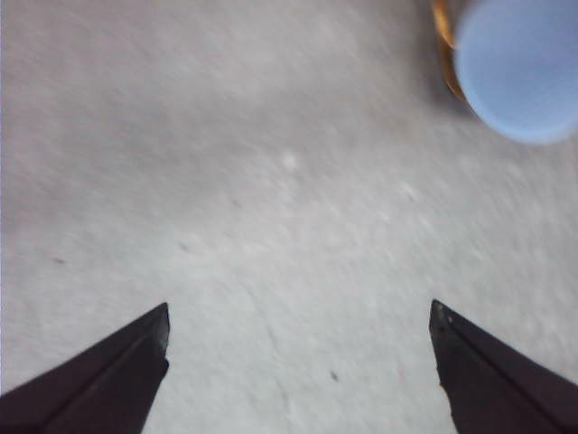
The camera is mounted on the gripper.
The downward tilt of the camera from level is 86 deg.
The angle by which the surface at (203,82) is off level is 0 deg.
